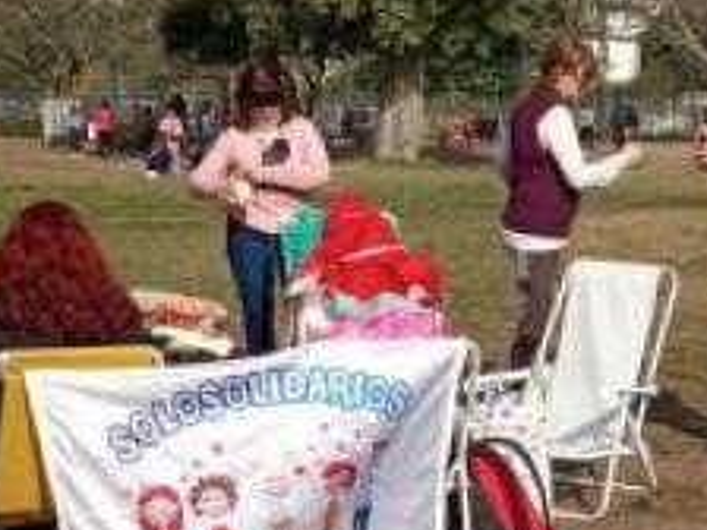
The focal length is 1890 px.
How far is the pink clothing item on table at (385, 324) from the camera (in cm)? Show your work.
Endpoints: (329, 322), (445, 322)
Actual span ≈ 36.7 cm
Span in the image = 445 - 329 = 116 px
Distance = focal length · actual span / span in the image = 1890 · 36.7 / 116 = 598.0 cm
